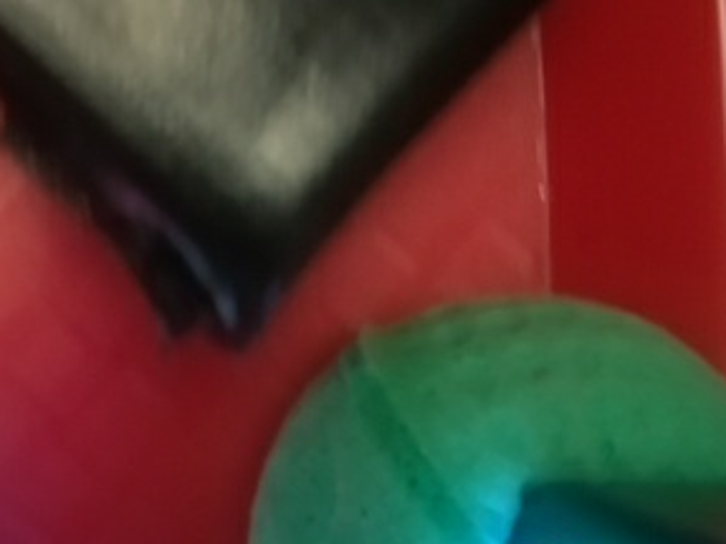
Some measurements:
Input: Of the two, the surface at x=514, y=153 and the surface at x=82, y=24, which one is farther back?
Output: surface at x=514, y=153
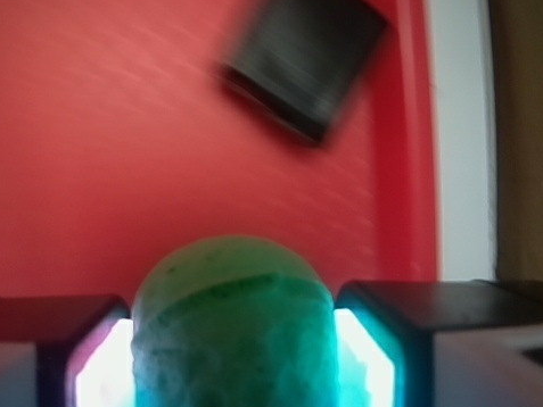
Input: Of the two, the surface at x=498, y=172 and the surface at x=184, y=166, which one is farther back?
Output: surface at x=498, y=172
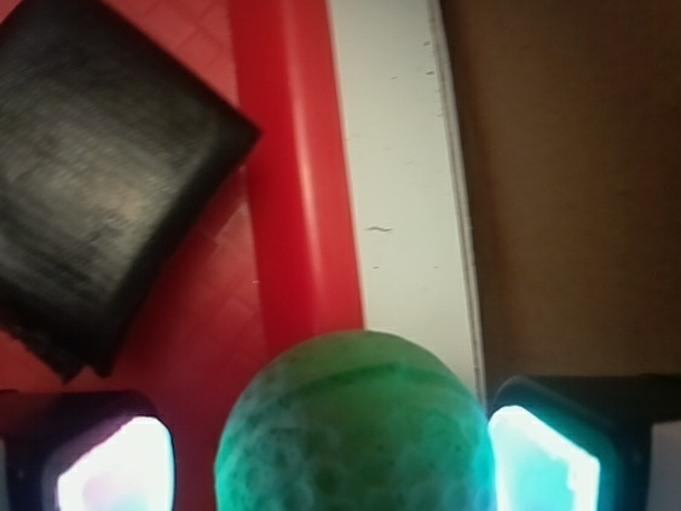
Input: Of the two, the surface at x=39, y=149 and the surface at x=139, y=361, which one is farther back?
Output: surface at x=139, y=361
